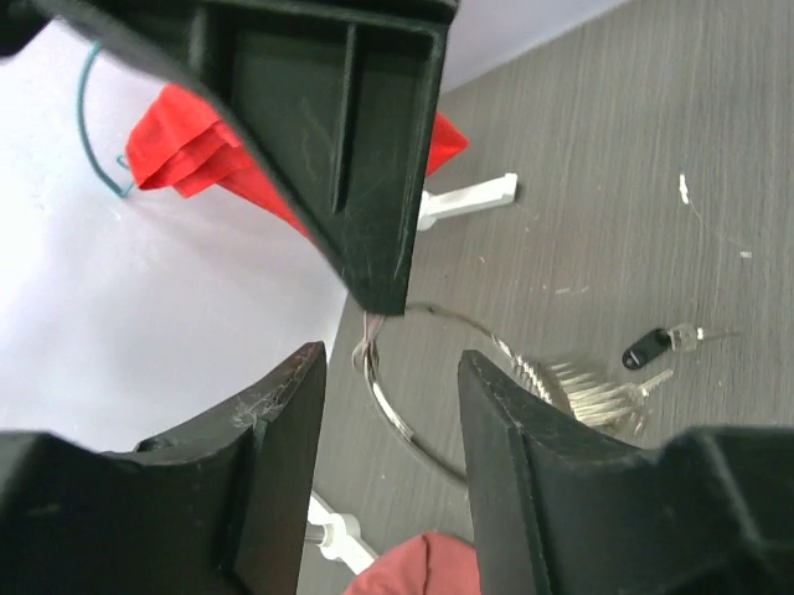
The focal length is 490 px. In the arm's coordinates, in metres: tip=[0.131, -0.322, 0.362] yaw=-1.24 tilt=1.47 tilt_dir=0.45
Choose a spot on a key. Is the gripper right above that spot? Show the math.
Key: pixel (685, 335)
Spot straight below the gripper: (753, 488)
Error right in the picture: about -0.010 m
Error up in the picture: about 0.126 m
Picture right, in the arm's axes = (cos(yaw), sin(yaw)) = (cos(-1.24), sin(-1.24)) = (0.325, -0.946)
Picture up, in the arm's axes = (-sin(yaw), cos(yaw)) = (0.946, 0.325)
Move = error right * picture right + error up * picture up = -0.010 * (0.325, -0.946) + 0.126 * (0.946, 0.325) = (0.116, 0.050) m
Target = tip + move = (0.131, -0.322) + (0.116, 0.050) = (0.247, -0.272) m
Length of the move = sqrt(0.116^2 + 0.050^2) = 0.126 m
Lined up (within 0.02 m)? 0.126 >= 0.02, so no
